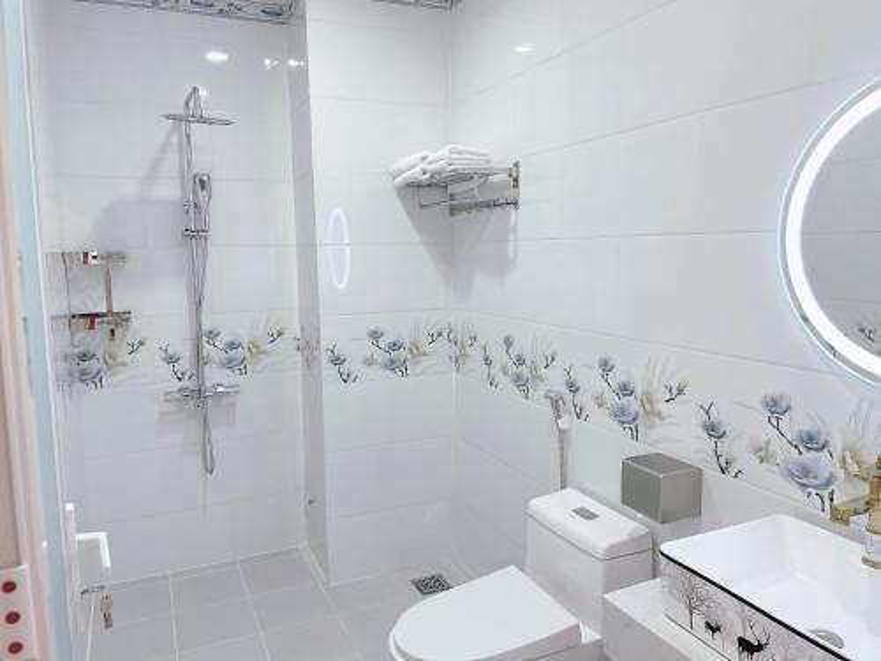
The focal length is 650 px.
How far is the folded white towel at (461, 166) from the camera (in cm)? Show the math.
Opposite edges: (423, 167), (492, 163)
Actual size ≈ 24.5 cm
Size in pixels = sqrt((492 - 423)^2 + (167 - 163)^2) = 69 px
Depth = focal length * actual size / size in pixels = 650 * 24.5 / 69 = 230.8 cm
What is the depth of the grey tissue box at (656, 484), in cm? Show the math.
Opposite edges: (620, 488), (702, 488)
Actual size ≈ 19.9 cm
Size in pixels = 702 - 620 = 82 px
Depth = focal length * actual size / size in pixels = 650 * 19.9 / 82 = 157.7 cm
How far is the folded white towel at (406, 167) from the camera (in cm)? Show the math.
Opposite edges: (388, 174), (427, 152)
Actual size ≈ 17.4 cm
Size in pixels = sqrt((427 - 388)^2 + (174 - 152)^2) = 45 px
Depth = focal length * actual size / size in pixels = 650 * 17.4 / 45 = 251.3 cm
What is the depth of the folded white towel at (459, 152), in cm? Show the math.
Opposite edges: (437, 150), (489, 153)
Actual size ≈ 18.6 cm
Size in pixels = sqrt((489 - 437)^2 + (153 - 150)^2) = 52 px
Depth = focal length * actual size / size in pixels = 650 * 18.6 / 52 = 232.5 cm
